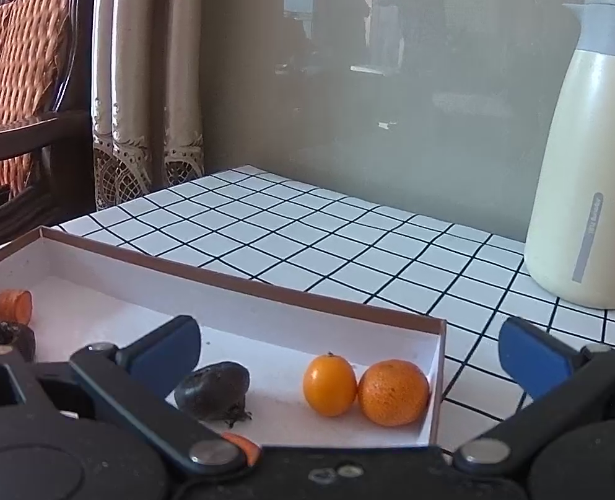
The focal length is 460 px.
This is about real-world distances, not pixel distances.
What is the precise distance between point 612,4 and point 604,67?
5.7cm

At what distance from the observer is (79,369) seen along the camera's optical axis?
7.9cm

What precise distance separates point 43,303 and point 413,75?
47.0 cm

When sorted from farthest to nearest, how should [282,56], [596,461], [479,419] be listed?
[282,56]
[479,419]
[596,461]

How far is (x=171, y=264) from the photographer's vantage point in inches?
12.80

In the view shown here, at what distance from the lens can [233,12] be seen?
0.659 m

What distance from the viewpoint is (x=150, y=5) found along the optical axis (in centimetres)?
60.7

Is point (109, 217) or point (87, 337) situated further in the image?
point (109, 217)

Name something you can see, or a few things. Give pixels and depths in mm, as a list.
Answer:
- table [362,236]: 486 mm
- white tray [236,286]: 308 mm

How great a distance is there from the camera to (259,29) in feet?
2.097

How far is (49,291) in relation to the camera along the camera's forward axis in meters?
0.349

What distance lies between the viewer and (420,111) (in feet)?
1.749

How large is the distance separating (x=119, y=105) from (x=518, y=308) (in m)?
0.614

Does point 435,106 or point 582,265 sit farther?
point 435,106

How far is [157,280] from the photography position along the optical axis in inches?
12.88

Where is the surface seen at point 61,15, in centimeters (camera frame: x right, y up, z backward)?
(-49.1, 43.7, -71.9)

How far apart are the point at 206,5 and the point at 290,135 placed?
28.5cm

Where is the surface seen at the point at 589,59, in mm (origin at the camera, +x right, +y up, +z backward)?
(232, 155, -306)
